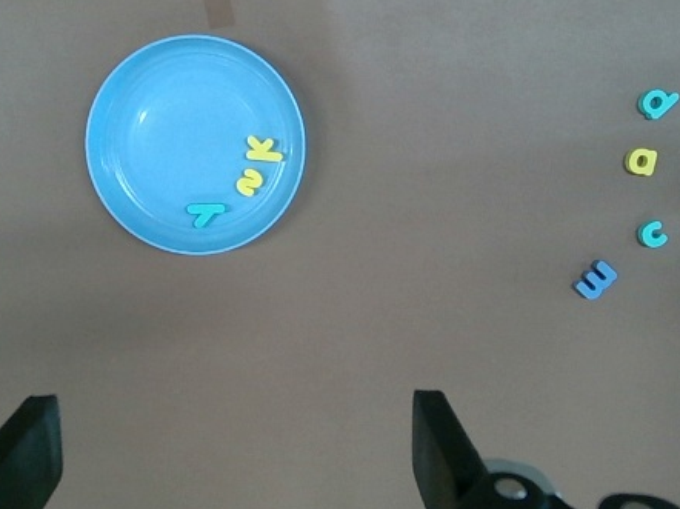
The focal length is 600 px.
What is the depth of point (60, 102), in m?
0.55
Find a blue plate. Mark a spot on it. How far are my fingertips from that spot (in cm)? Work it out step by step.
Where the fingertips would meet: pixel (239, 404), depth ≈ 16.4 cm
Blue plate: pixel (196, 142), depth ≈ 55.5 cm
Forward = object depth − fingertip depth = 55.5 − 16.4 = 39.1 cm
Right of the fingertips ≈ -6.5 cm
Down from the fingertips ≈ -9.6 cm
Distance = √(forward² + right² + down²) = √(39.1² + (-6.5)² + (-9.6)²) = 40.8 cm
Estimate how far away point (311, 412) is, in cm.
59.3
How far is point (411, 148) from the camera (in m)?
0.56
